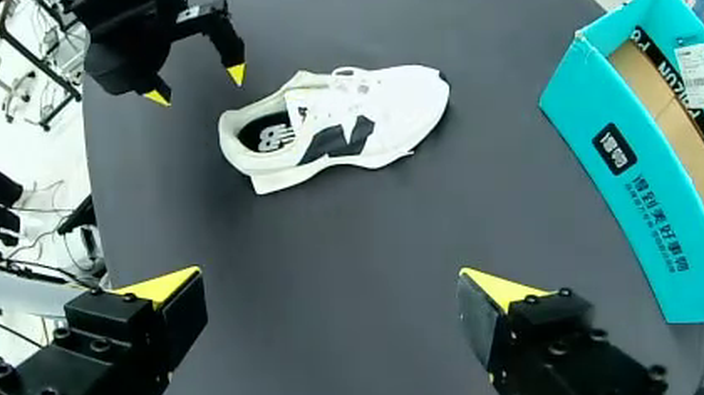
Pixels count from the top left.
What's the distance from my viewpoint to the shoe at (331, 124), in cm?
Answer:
Depth: 38.6cm.
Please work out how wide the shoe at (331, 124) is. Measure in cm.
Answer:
About 11.2cm.
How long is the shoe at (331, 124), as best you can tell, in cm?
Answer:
It measures roughly 28.6cm.
